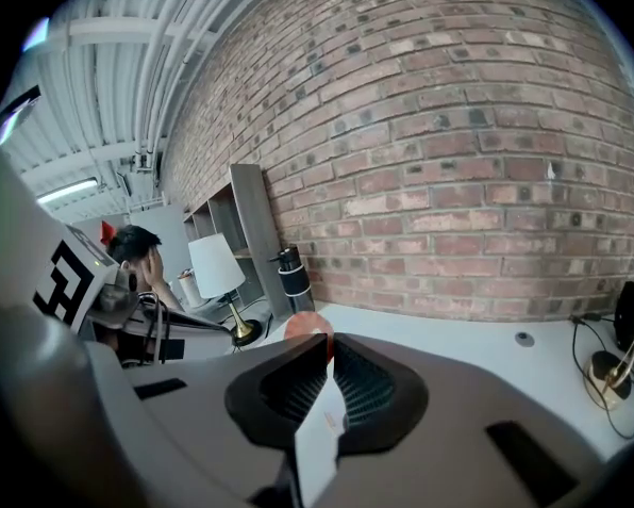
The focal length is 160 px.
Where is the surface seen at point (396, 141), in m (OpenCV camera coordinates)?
(0.182, -0.268, 0.307)

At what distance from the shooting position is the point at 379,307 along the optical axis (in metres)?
0.488

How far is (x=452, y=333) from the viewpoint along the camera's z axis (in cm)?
31.3

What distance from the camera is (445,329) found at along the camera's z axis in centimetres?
33.5

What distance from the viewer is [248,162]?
2.045 ft

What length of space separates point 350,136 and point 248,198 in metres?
0.382

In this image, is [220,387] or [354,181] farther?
[354,181]

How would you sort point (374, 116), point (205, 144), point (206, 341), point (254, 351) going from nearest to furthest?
point (254, 351)
point (206, 341)
point (374, 116)
point (205, 144)

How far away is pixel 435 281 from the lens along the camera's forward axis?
35.7 centimetres

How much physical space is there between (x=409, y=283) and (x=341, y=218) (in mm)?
270

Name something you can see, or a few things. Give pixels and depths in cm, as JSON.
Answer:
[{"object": "shrimp", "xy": [306, 327], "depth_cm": 12.1}]

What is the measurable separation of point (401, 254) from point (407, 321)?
20.8 cm

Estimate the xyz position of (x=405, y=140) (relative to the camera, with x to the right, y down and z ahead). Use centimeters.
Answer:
(20.1, -26.6, 29.4)

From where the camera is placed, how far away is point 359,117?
0.332m

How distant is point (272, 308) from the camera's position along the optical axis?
607 millimetres

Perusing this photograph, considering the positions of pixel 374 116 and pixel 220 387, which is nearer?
pixel 220 387

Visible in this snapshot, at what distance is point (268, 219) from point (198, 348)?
53.5 centimetres

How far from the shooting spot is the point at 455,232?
296mm
